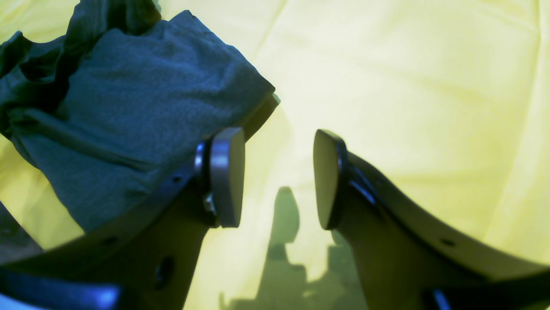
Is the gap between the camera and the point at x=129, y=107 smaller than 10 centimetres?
no
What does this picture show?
It shows a piece of dark blue fabric on a yellowish surface, with two black gripper fingers in the foreground.
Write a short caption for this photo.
An open black gripper hovers over a pale yellow surface beside a crumpled dark blue cloth.
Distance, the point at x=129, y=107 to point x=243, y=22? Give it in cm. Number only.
15
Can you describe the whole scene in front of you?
A crumpled dark blue cloth lies on the left side of a pale yellow, slightly creased surface. My two black gripper fingers reach in from the bottom of the view and are held apart, casting a shadow on the surface. The right side of the surface is mostly bare.
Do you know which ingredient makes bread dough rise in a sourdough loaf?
A sourdough starter, with wild yeast.
